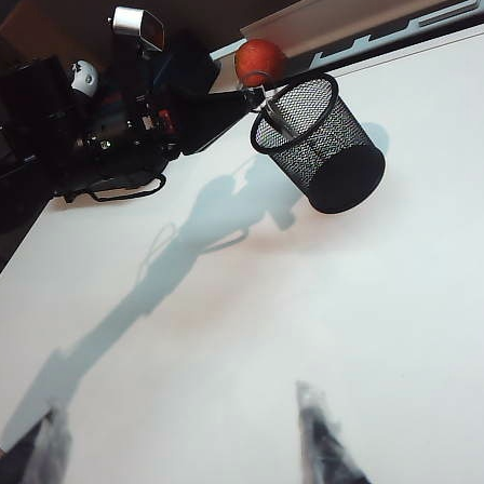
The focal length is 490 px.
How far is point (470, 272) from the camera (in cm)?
34.7
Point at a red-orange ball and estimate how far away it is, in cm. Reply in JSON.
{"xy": [257, 56], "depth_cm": 70.2}
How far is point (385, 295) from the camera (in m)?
0.382
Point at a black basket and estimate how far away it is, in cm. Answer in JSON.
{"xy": [326, 153], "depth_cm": 43.0}
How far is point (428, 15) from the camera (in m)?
0.557
